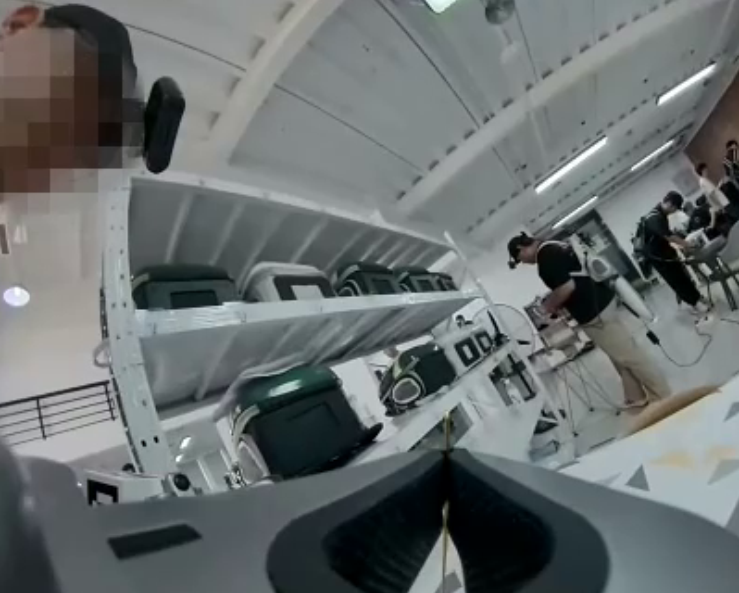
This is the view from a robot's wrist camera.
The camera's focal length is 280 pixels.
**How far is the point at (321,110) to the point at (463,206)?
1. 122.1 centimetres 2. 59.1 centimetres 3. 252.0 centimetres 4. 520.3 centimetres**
3. 252.0 centimetres

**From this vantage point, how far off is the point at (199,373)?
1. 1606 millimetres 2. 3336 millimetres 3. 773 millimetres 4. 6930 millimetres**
3. 773 millimetres

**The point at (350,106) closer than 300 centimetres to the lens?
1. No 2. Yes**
2. Yes

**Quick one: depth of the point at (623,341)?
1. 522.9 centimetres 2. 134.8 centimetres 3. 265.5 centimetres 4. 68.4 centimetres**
2. 134.8 centimetres

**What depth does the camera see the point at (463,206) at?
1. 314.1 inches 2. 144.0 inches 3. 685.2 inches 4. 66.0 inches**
2. 144.0 inches

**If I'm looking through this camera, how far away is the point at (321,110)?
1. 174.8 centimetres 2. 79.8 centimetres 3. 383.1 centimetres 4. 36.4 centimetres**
1. 174.8 centimetres

